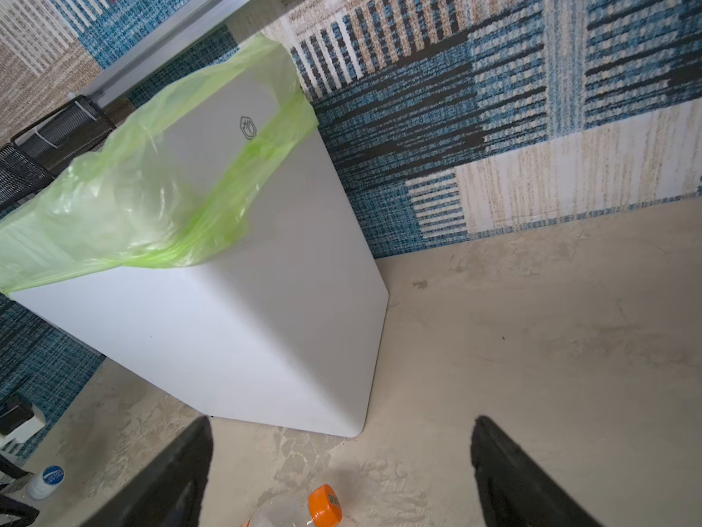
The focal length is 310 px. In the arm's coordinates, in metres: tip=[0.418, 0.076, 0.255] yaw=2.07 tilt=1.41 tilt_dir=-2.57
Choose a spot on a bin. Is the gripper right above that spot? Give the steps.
Bin: at (219, 330)
Spot straight below the gripper: below the image
Gap right in the image ≈ -0.108 m
Gap up in the image ≈ 0.103 m
Image right, in the arm's axes = (cos(yaw), sin(yaw)) = (cos(2.07), sin(2.07)) = (-0.479, 0.878)
Image up, in the arm's axes = (-sin(yaw), cos(yaw)) = (-0.878, -0.479)
Move = gap right * image right + gap up * image up = -0.108 * (-0.479, 0.878) + 0.103 * (-0.878, -0.479) = (-0.039, -0.144) m
New position = tip + move = (0.418, 0.076) + (-0.039, -0.144) = (0.379, -0.068) m
Distance to move = sqrt((-0.039)^2 + (-0.144)^2) = 0.149 m
Lined up (within 0.02 m)? 0.149 >= 0.02, so no
